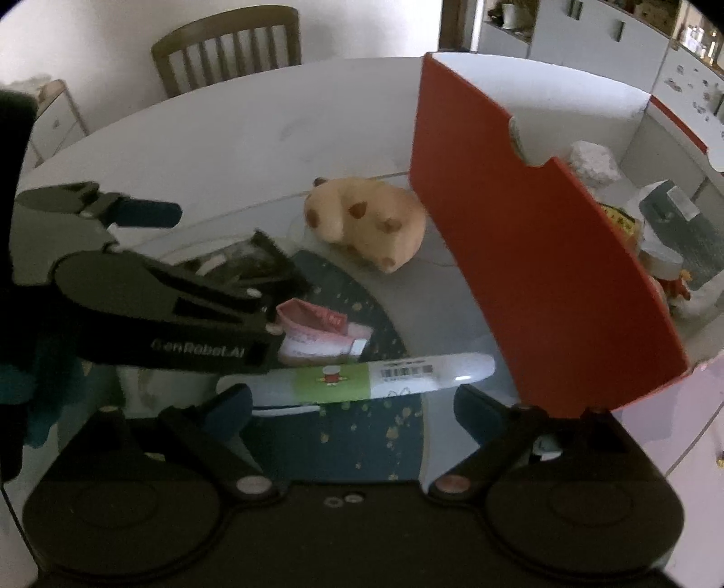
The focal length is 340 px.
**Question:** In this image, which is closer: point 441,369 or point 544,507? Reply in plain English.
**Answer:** Going with point 544,507.

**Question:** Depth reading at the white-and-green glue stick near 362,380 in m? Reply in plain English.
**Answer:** Estimated at 0.158 m.

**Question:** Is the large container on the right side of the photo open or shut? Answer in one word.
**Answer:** Open

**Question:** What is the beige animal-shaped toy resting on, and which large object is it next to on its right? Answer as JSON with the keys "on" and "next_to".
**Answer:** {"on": "table", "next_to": "red box"}

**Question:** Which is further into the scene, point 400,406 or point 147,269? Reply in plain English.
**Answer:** Point 400,406 lies farther out.

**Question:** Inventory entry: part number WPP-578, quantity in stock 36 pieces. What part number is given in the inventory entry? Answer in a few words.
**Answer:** WPP-578

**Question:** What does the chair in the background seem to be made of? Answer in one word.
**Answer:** Wood

